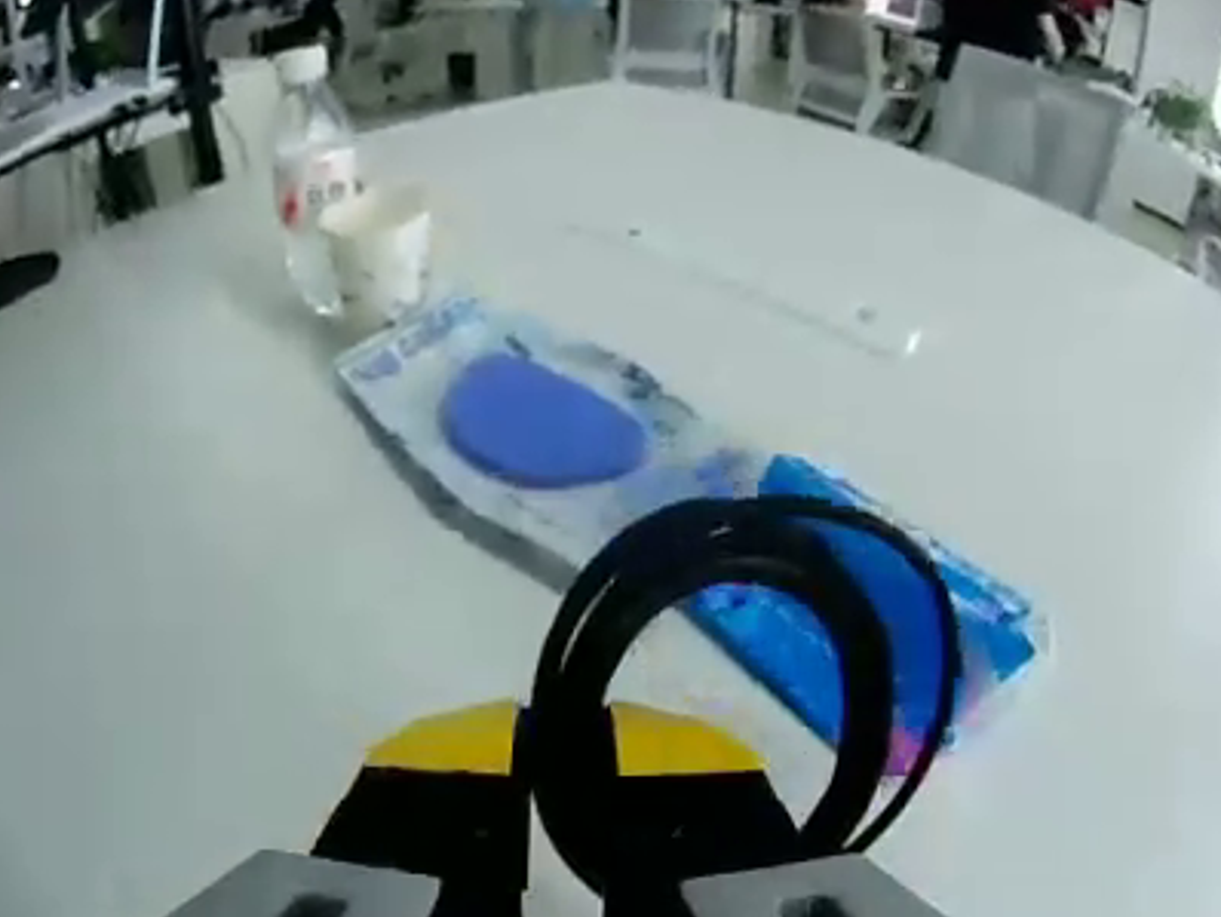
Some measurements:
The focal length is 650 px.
width check, the paper cup vs 9.9cm: is it wider
Write 1 for yes and 0 for no.
Answer:
0
Tell me the distance from the viewpoint to the paper cup. Report lengths in centimetres. Round it.
Answer:
34cm from the camera.
